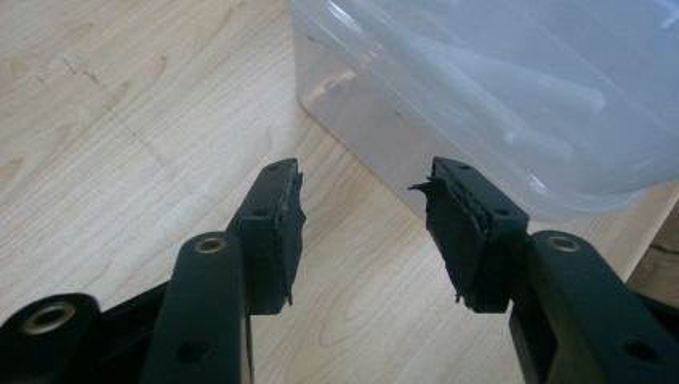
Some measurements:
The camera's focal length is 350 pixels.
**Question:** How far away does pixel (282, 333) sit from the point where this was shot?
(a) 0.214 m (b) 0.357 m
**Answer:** (a) 0.214 m

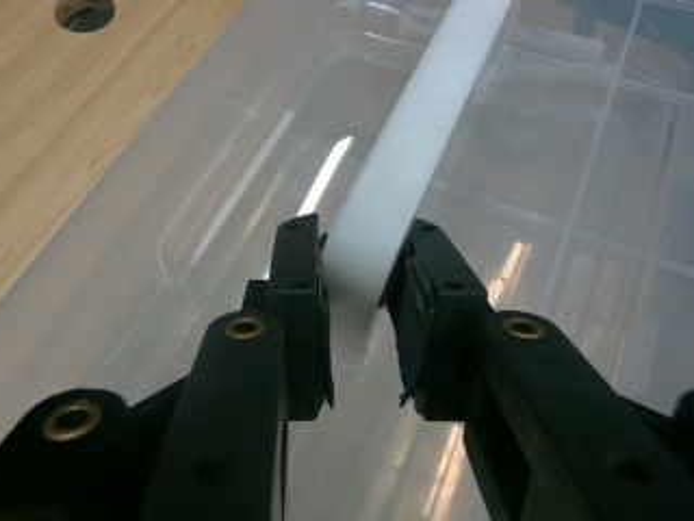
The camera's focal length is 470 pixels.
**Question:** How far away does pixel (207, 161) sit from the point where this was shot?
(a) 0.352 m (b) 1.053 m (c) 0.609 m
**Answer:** (a) 0.352 m

